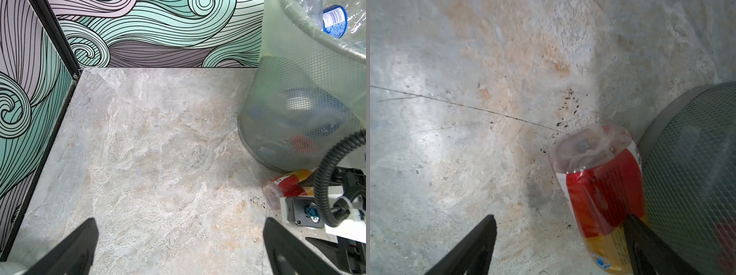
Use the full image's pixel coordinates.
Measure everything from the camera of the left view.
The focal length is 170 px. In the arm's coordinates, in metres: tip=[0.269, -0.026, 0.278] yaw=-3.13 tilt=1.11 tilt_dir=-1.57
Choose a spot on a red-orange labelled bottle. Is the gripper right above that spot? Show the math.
Red-orange labelled bottle: pixel (289, 184)
Where the gripper would land: (175, 248)
Error right in the image ≈ 0.217 m
Error up in the image ≈ 0.094 m
Image right, in the arm's axes = (cos(yaw), sin(yaw)) = (cos(-3.13), sin(-3.13)) = (-1.000, -0.012)
Image up, in the arm's axes = (-sin(yaw), cos(yaw)) = (0.012, -1.000)
Move = error right × image right + error up × image up = 0.217 × (-1.000, -0.012) + 0.094 × (0.012, -1.000) = (-0.216, -0.097) m
Target = tip + move = (0.269, -0.026) + (-0.216, -0.097) = (0.053, -0.123) m
Length of the move = √((-0.216)² + (-0.097)²) = 0.237 m
Lined up (within 0.02 m)? 0.237 ≥ 0.02, so no
